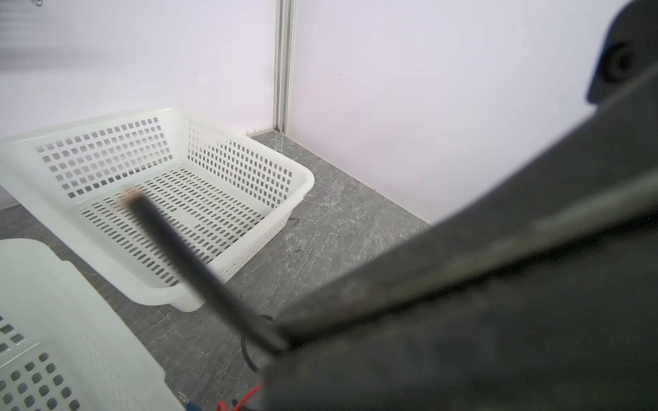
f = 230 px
Query: What depth does the camera see pixel (267, 152) at?
Result: 0.395m
Query: I'm trying to tell which is farther from the camera, pixel (315, 48) or pixel (109, 60).
Result: Pixel (315, 48)
Query: Estimate how far from the lens pixel (314, 95) is.
Result: 0.639m
Query: Depth estimate for pixel (244, 165), please.
Result: 0.425m
